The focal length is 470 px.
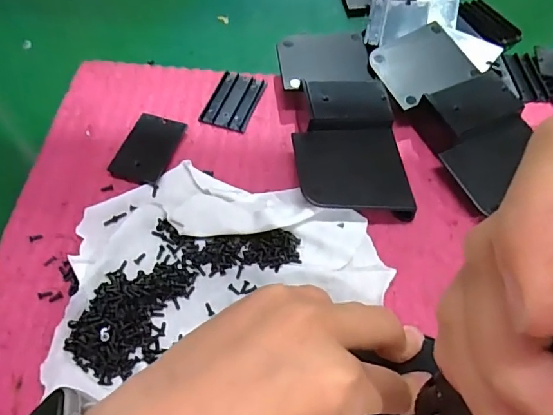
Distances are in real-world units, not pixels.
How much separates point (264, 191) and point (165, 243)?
7.4 cm

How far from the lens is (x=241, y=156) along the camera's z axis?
33.4 cm

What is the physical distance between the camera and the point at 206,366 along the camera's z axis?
17.6 centimetres

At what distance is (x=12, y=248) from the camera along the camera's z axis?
0.290 metres

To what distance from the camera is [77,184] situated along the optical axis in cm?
31.6

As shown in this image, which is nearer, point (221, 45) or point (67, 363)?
point (67, 363)

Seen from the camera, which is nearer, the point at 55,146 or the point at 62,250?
the point at 62,250

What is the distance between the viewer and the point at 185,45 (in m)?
0.402

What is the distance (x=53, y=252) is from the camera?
289 millimetres

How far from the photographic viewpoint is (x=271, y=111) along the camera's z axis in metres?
0.356

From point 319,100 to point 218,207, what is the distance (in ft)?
0.332

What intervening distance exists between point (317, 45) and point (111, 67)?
16.5 cm

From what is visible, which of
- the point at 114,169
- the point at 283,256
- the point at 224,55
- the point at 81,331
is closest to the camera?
the point at 81,331

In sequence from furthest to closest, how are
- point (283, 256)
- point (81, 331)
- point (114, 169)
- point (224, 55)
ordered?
point (224, 55) > point (114, 169) > point (283, 256) > point (81, 331)

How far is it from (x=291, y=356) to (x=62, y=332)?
0.153 meters

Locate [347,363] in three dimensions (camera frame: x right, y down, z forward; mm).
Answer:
(25, 56, 169)

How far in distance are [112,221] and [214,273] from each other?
74 millimetres

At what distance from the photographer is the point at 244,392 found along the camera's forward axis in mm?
169

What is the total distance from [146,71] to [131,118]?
51 millimetres

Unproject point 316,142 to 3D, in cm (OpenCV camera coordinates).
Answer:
(2.6, -4.2, 30.9)

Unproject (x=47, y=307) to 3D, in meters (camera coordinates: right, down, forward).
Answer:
(-0.133, 0.058, 0.273)

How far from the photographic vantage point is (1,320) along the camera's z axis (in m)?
0.268
